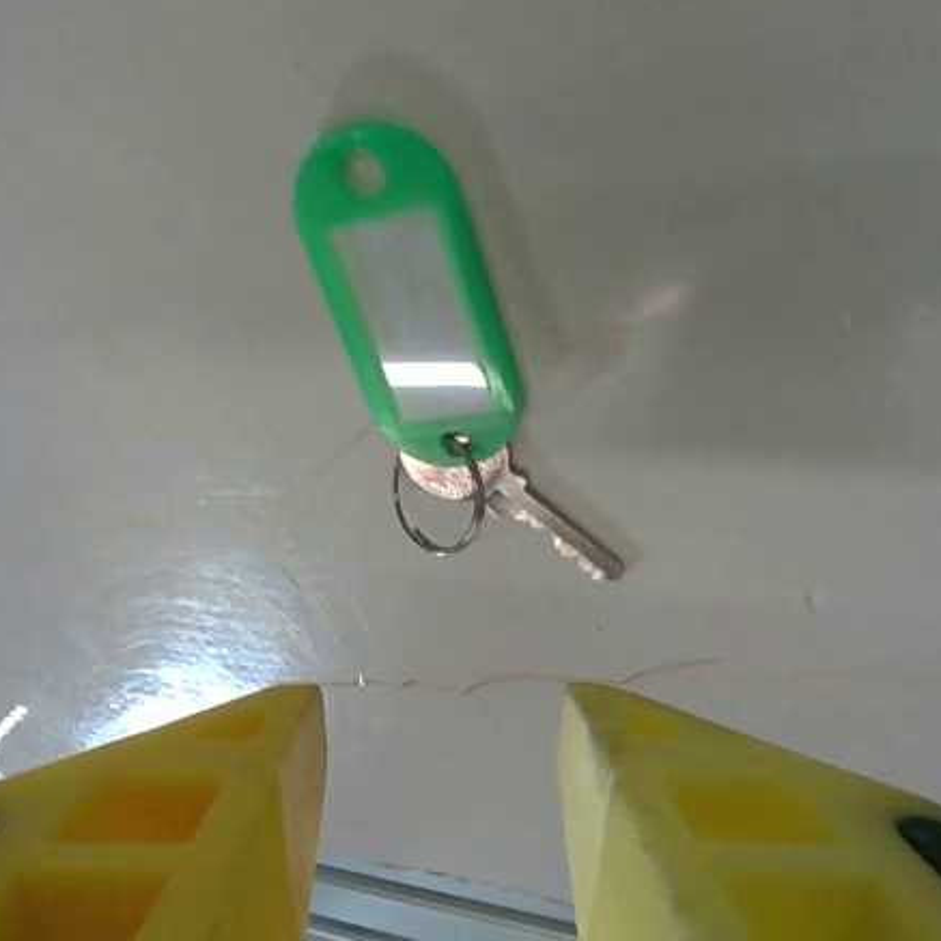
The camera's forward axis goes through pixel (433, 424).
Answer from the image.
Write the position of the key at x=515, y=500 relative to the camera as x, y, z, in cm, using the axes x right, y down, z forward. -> (1.2, 1.1, 12.7)
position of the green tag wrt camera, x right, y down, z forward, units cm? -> (-0.6, -2.4, 10.7)
